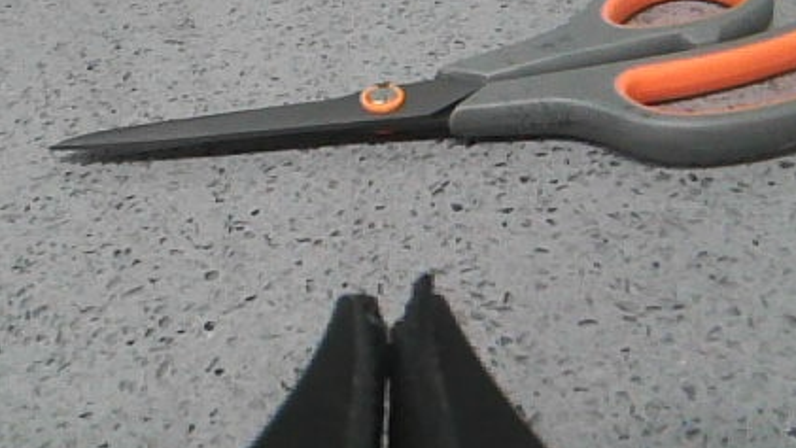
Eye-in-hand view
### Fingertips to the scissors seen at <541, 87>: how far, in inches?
4.5 inches.

